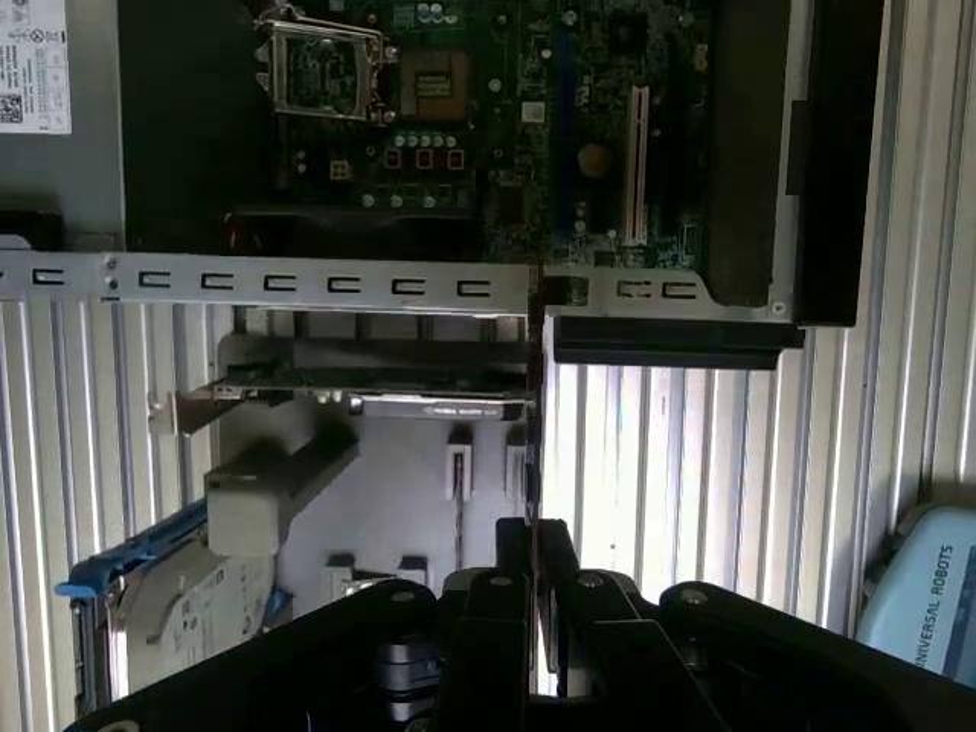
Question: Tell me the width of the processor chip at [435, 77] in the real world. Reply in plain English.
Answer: A grasp on the processor chip at [435, 77] requires a jaw opening of about 4.0 centimeters.

